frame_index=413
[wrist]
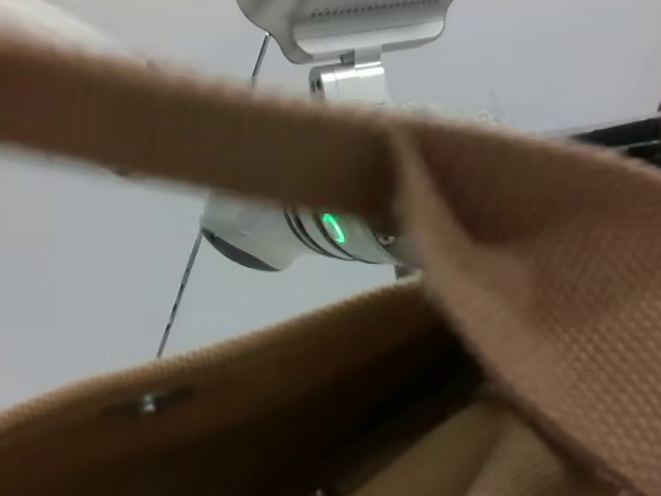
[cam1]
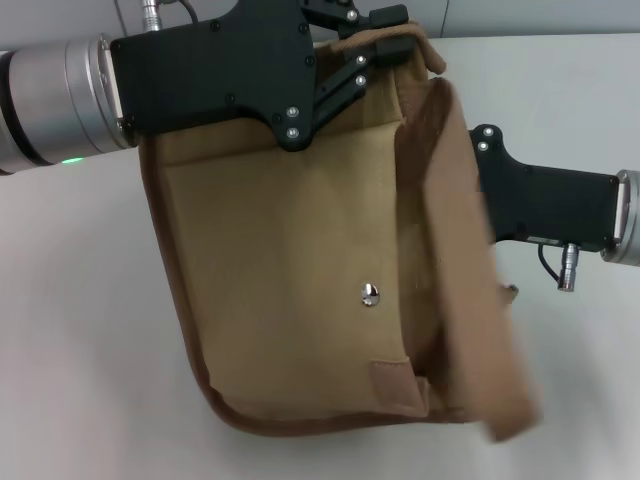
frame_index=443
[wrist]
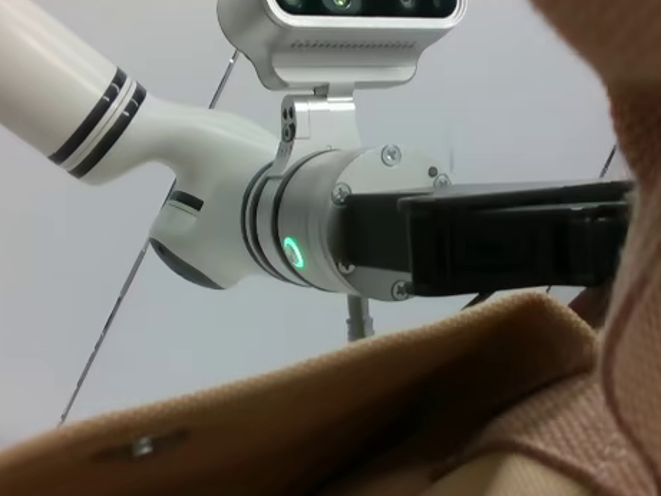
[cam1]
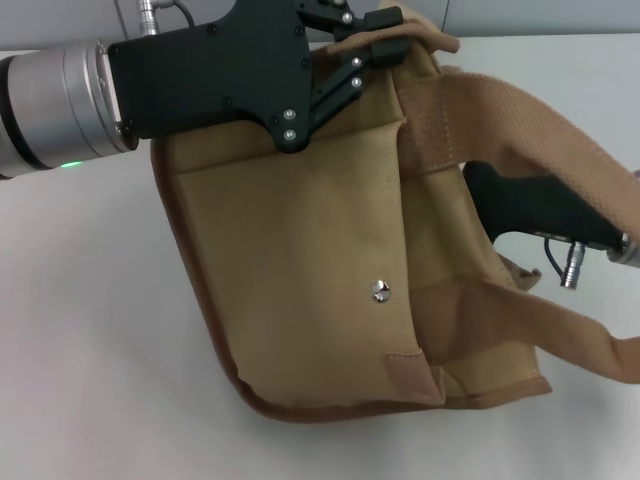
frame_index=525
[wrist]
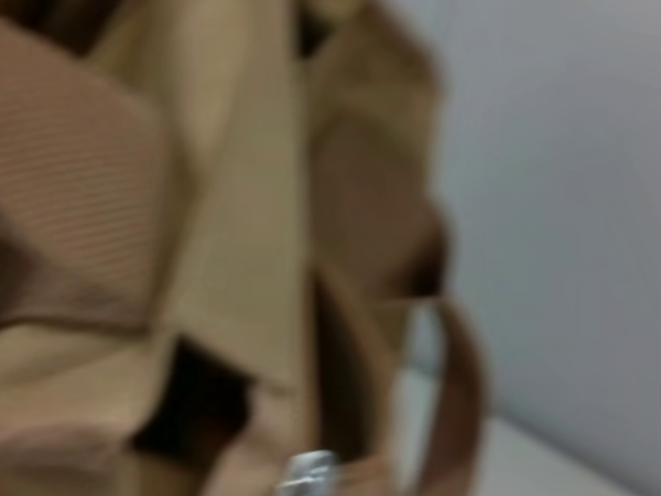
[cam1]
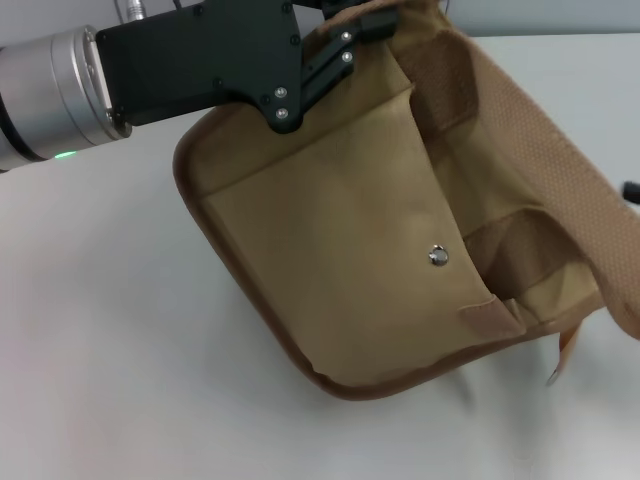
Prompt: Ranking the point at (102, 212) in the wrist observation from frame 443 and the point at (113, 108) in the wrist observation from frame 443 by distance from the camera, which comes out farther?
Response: the point at (102, 212) in the wrist observation from frame 443

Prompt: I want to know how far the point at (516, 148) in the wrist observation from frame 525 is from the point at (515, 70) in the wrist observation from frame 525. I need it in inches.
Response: 2.3 inches

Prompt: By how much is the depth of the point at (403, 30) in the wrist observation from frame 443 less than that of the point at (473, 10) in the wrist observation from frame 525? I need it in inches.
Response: 14.1 inches

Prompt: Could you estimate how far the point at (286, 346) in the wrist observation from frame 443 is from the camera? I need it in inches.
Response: 34.2 inches

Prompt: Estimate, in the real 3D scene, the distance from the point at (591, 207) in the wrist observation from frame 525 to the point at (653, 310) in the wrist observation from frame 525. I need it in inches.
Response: 3.4 inches

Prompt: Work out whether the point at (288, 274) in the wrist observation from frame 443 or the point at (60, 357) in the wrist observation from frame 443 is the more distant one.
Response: the point at (60, 357) in the wrist observation from frame 443

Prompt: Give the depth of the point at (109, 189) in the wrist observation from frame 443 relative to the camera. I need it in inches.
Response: 31.0 inches

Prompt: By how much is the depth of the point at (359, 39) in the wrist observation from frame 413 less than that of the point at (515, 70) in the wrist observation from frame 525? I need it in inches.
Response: 13.7 inches

